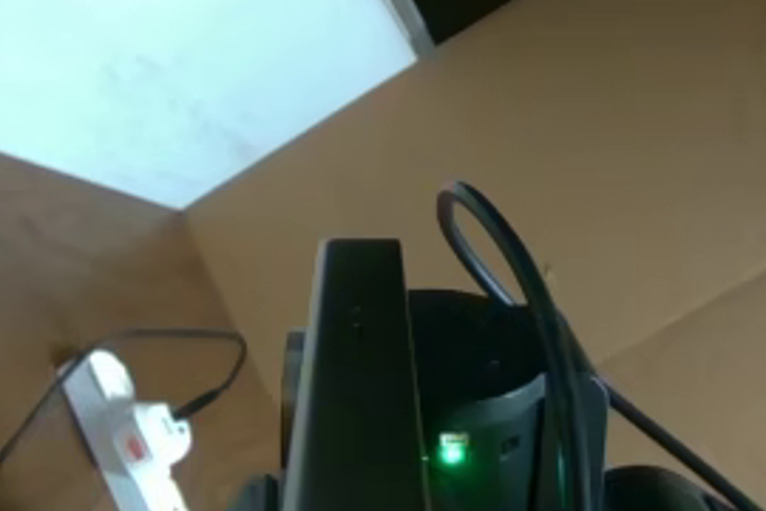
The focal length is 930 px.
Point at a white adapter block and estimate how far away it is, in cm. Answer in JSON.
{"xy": [140, 441], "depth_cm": 66.6}
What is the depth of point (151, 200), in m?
1.086
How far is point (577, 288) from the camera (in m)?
1.003
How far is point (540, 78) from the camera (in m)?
1.045
